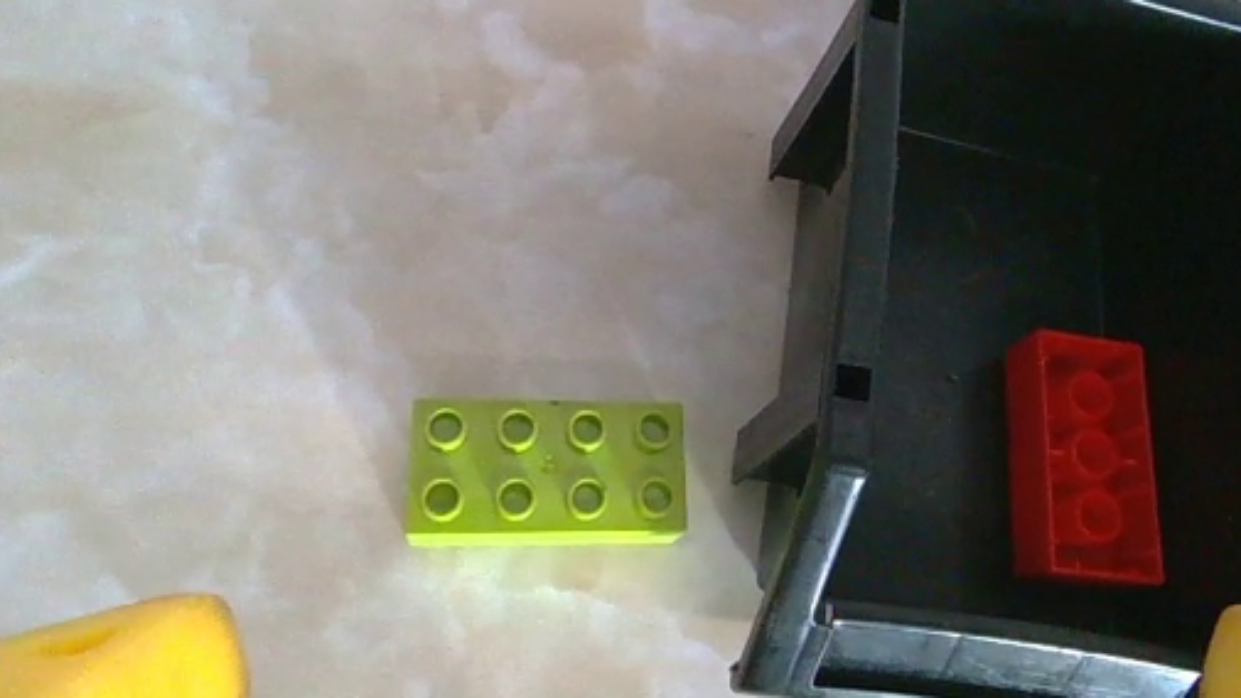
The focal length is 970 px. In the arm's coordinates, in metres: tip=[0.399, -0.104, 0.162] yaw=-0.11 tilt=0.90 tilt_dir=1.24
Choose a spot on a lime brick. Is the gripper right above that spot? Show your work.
Lime brick: at (549, 470)
Spot straight below the gripper: (550, 692)
Gap right in the image ≈ -0.006 m
Gap up in the image ≈ 0.047 m
Image right, in the arm's axes = (cos(yaw), sin(yaw)) = (cos(-0.11), sin(-0.11)) = (0.994, -0.110)
Image up, in the arm's axes = (-sin(yaw), cos(yaw)) = (0.110, 0.994)
Move = gap right · image right + gap up · image up = -0.006 · (0.994, -0.110) + 0.047 · (0.110, 0.994) = (-0.001, 0.047) m
New position = tip + move = (0.399, -0.104) + (-0.001, 0.047) = (0.398, -0.057) m
Distance to move = √((-0.001)² + 0.047²) = 0.047 m
Lined up (within 0.02 m)? 0.047 ≥ 0.02, so no
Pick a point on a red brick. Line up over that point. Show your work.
Red brick: at (1084, 455)
Spot straight below the gripper: (550, 692)
Gap right in the image ≈ 0.133 m
Gap up in the image ≈ 0.059 m
Image right, in the arm's axes = (cos(yaw), sin(yaw)) = (cos(-0.11), sin(-0.11)) = (0.994, -0.110)
Image up, in the arm's axes = (-sin(yaw), cos(yaw)) = (0.110, 0.994)
Move = gap right · image right + gap up · image up = 0.133 · (0.994, -0.110) + 0.059 · (0.110, 0.994) = (0.139, 0.044) m
New position = tip + move = (0.399, -0.104) + (0.139, 0.044) = (0.538, -0.060) m
Distance to move = √(0.139² + 0.044²) = 0.146 m
Already lined up (within 0.02 m)? 0.146 ≥ 0.02, so no
